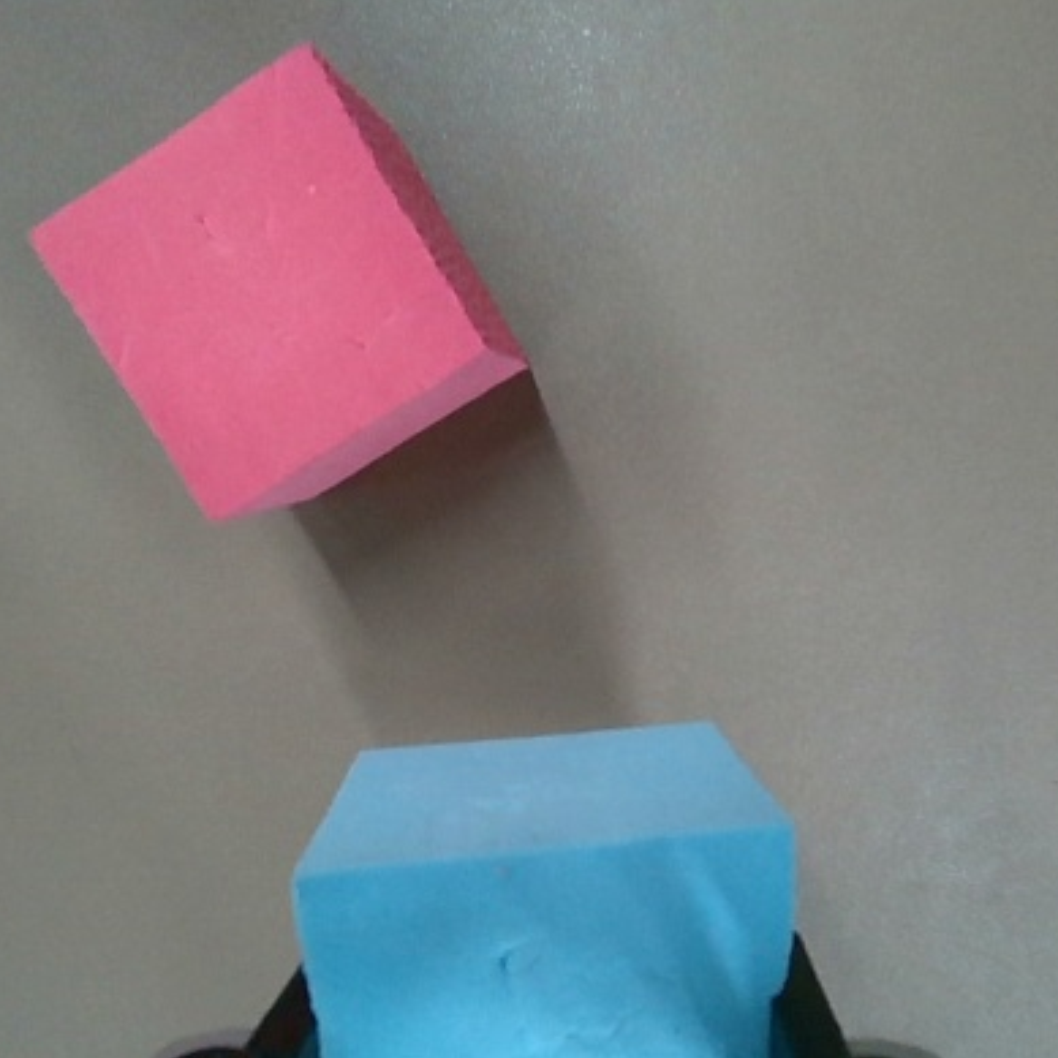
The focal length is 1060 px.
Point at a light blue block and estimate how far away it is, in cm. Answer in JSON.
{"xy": [545, 920], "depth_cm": 12.5}
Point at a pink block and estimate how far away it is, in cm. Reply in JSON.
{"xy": [273, 281], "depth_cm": 18.6}
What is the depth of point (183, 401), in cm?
19.1
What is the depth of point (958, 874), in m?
0.27
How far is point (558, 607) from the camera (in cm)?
25.5
